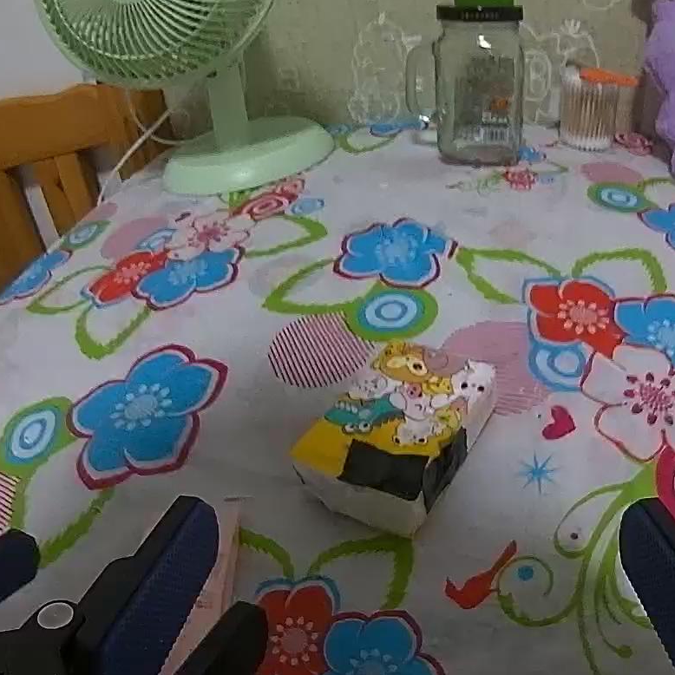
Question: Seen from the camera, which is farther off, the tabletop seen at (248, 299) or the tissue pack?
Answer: the tabletop

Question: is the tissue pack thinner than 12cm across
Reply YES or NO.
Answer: YES

